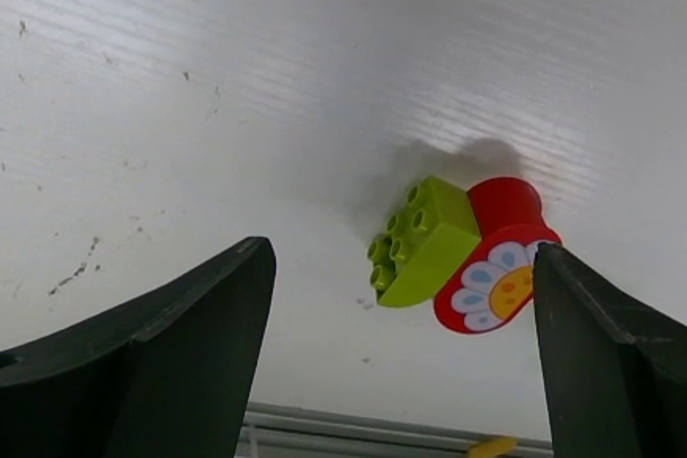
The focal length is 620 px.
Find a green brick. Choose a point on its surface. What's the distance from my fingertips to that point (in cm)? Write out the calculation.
Where the fingertips would meet: at (395, 253), depth ≈ 14.9 cm
Green brick: at (425, 242), depth ≈ 23.2 cm
Ahead = object depth − fingertip depth = 23.2 − 14.9 = 8.3 cm
Right of the fingertips ≈ 0.8 cm
Down from the fingertips ≈ 0.5 cm
Distance = √(ahead² + right² + down²) = √(8.3² + 0.8² + 0.5²) = 8.4 cm
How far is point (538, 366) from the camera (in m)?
0.33
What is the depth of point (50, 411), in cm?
6.3
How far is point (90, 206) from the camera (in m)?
0.24
